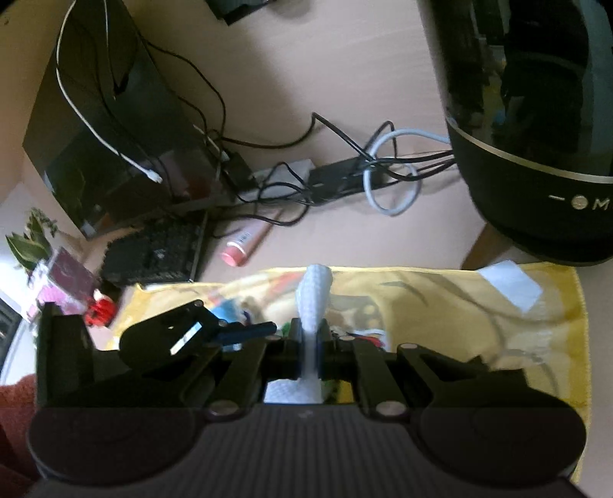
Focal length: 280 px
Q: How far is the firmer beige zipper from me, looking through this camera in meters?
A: I can't tell, because I don't see any firmer beige zipper.
